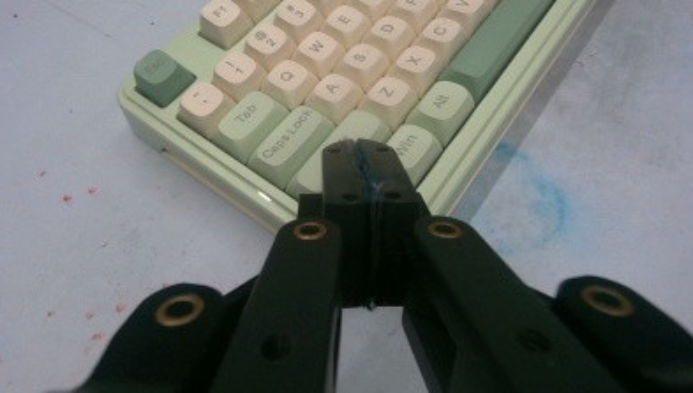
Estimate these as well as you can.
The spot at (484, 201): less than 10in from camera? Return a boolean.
true
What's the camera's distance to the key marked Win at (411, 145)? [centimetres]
13.2cm
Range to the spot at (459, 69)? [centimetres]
14.6cm
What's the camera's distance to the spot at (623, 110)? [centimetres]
16.3cm
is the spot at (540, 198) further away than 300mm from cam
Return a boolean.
false
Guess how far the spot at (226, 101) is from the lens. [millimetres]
146mm
